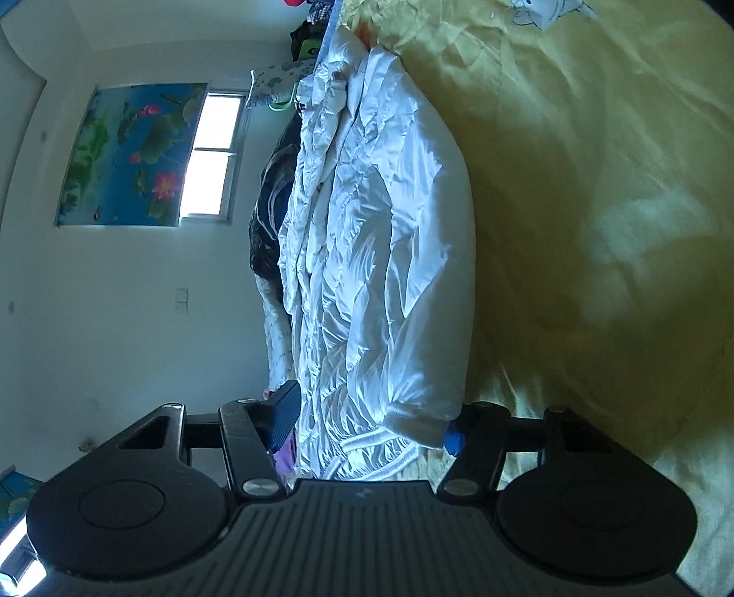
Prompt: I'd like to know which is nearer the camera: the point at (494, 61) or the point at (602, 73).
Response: point at (602, 73)

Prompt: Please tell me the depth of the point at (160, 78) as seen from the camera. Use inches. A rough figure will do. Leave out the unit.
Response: 77

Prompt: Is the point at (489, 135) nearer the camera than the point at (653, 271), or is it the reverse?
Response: point at (653, 271)

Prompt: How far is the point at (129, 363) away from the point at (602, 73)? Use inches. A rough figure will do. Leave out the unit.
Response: 106

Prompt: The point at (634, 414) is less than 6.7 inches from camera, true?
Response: Yes

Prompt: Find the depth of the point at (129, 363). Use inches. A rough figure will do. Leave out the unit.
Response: 80

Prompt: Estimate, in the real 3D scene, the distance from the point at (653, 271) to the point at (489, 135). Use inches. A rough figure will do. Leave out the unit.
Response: 4

